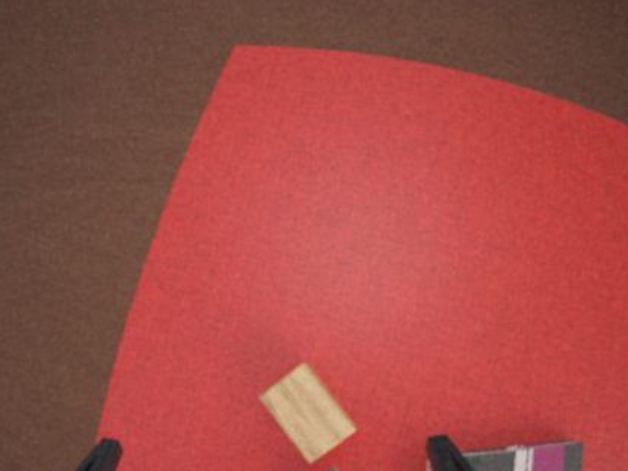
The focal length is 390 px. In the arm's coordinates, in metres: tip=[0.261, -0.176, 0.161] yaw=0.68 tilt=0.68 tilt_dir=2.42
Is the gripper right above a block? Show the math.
Block: at (308, 412)
Spot straight below the gripper: (312, 412)
Gap right in the picture ≈ -0.003 m
Gap up in the picture ≈ 0.000 m
Picture right, in the arm's axes = (cos(yaw), sin(yaw)) = (cos(0.68), sin(0.68)) = (0.778, 0.629)
Picture up, in the arm's axes = (-sin(yaw), cos(yaw)) = (-0.629, 0.778)
Move = gap right × picture right + gap up × picture up = -0.003 × (0.778, 0.629) + 0.000 × (-0.629, 0.778) = (-0.002, -0.002) m
Target = tip + move = (0.261, -0.176) + (-0.002, -0.002) = (0.259, -0.178) m
Length of the move = √((-0.002)² + (-0.002)²) = 0.003 m
Lined up (within 0.02 m)? 0.003 < 0.02, so yes
